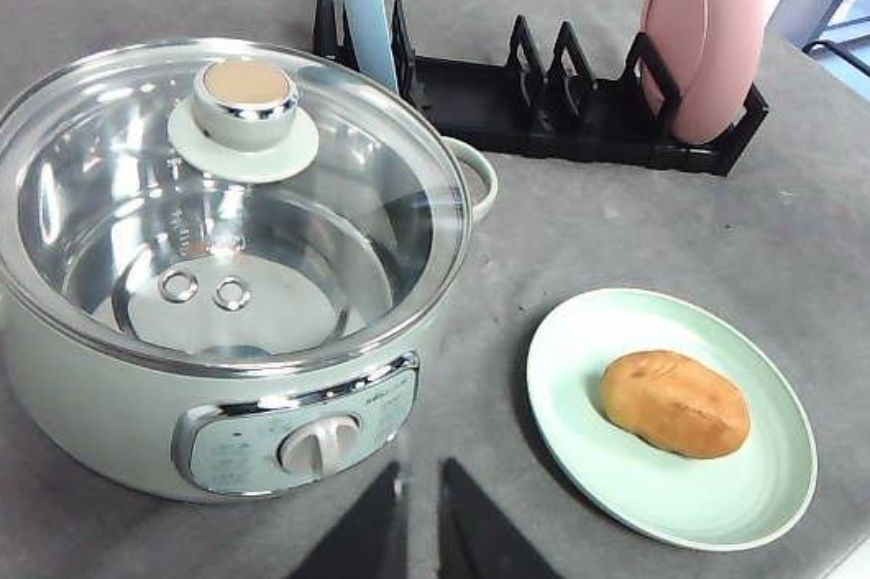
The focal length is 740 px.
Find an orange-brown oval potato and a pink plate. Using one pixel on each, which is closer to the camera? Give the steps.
Orange-brown oval potato: at (675, 404), depth ≈ 47.5 cm
Pink plate: at (708, 17), depth ≈ 61.3 cm
Depths: 47.5 < 61.3
Closer: orange-brown oval potato
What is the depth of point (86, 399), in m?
0.332
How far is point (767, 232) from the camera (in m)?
0.702
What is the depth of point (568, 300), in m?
0.548
